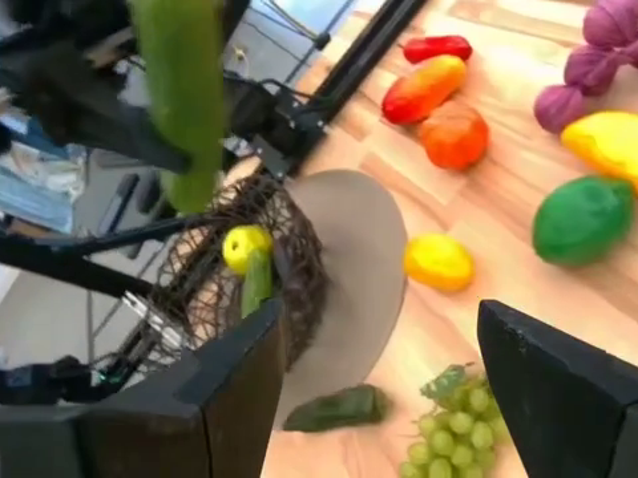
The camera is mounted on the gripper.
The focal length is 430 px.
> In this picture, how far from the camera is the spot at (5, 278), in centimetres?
about 476.6 centimetres
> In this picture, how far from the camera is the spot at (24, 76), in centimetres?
about 19.7 centimetres
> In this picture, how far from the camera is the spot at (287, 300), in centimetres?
about 49.0 centimetres
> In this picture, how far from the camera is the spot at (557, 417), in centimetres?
about 7.1 centimetres
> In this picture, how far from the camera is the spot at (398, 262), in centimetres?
about 51.1 centimetres
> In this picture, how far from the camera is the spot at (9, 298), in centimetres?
about 492.8 centimetres
